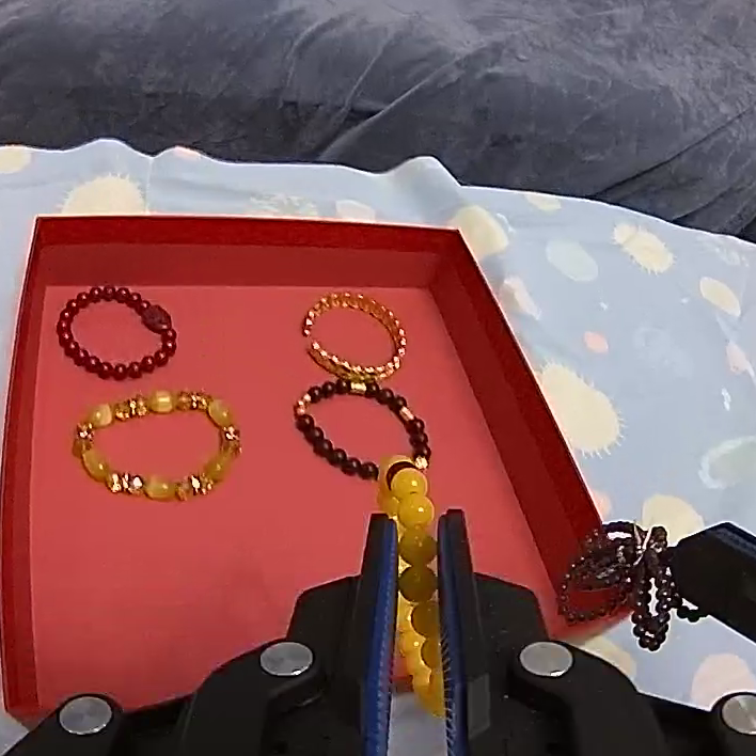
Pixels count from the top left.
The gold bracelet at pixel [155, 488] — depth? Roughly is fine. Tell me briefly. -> 26 cm or so.
